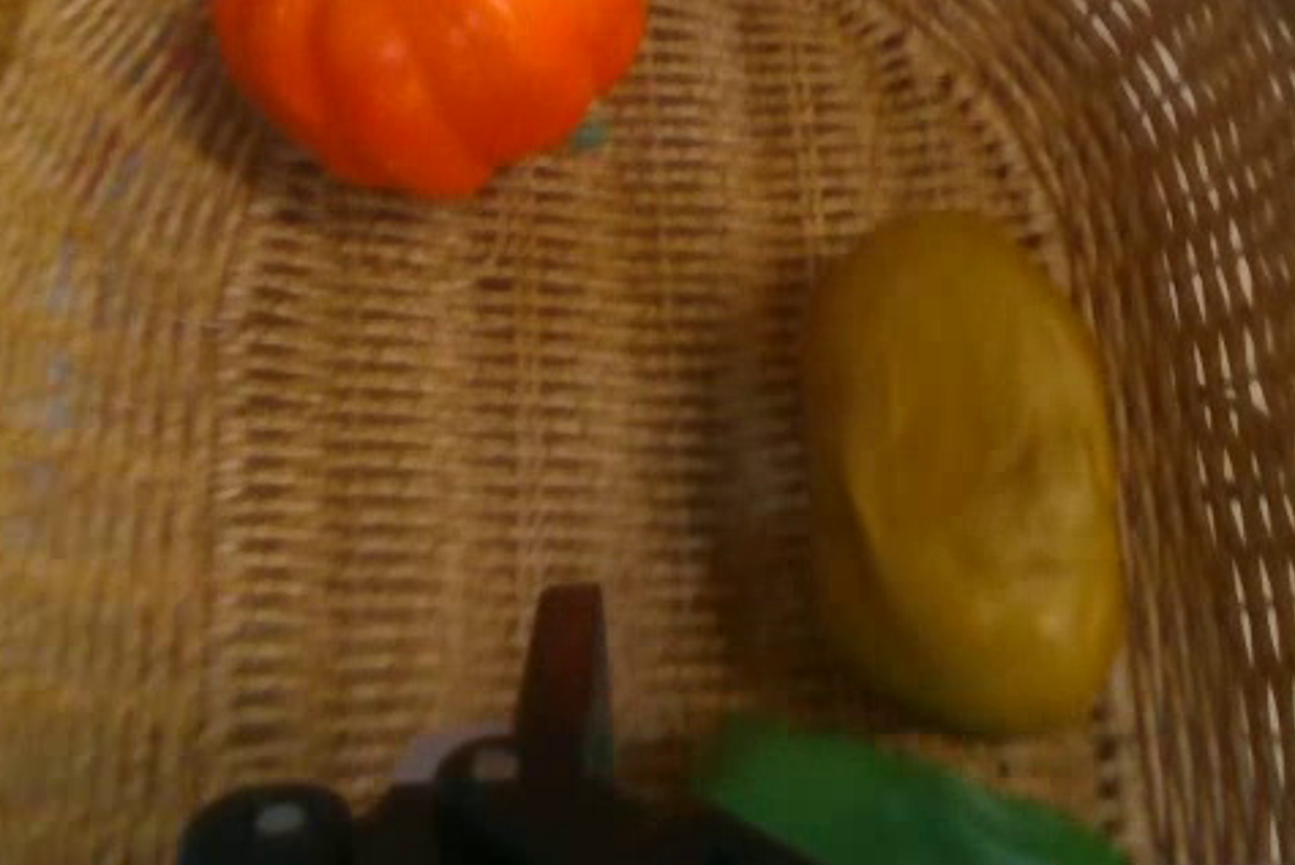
**Question:** The potato narrower than 2.8 cm? Yes or no?
**Answer:** No

**Question:** Left or right: which way does the basket located at [85, 585] travel to reach the pepper in this shot?
**Answer:** Right

**Question:** quick one: in the image, would the potato go down or up to get to the pepper?
**Answer:** Down

**Question:** Is the potato to the right of the basket located at [85, 585] or to the left of it, in the image?
**Answer:** Right

**Question:** To get to the pepper, what vertical direction in the photo does the basket located at [85, 585] need to move in?
**Answer:** Down

